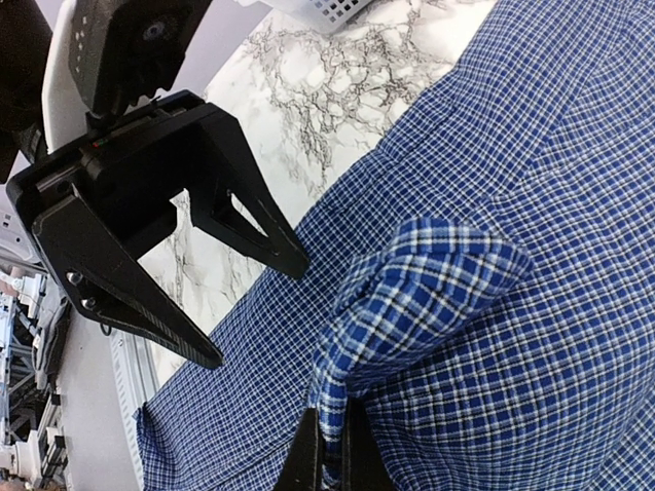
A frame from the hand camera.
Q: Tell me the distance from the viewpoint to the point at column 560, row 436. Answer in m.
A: It's 0.115 m away.
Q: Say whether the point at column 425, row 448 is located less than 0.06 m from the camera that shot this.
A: no
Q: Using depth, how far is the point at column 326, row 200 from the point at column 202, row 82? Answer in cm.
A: Best guess: 44.7 cm.
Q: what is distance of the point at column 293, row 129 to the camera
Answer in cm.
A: Close to 33.5 cm.
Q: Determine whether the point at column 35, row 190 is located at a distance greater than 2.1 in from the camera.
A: yes
